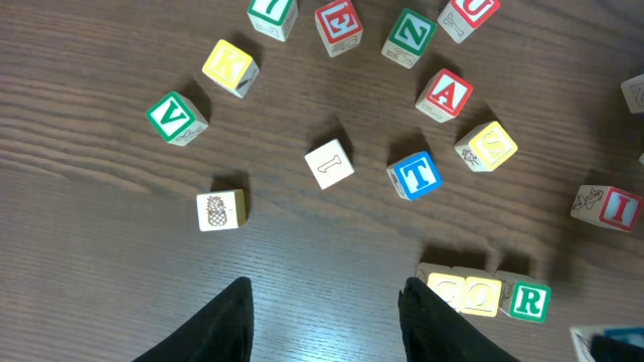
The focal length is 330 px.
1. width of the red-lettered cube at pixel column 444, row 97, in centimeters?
Probably around 3.2cm.
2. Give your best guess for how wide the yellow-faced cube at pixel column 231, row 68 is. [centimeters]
3.9cm, roughly.
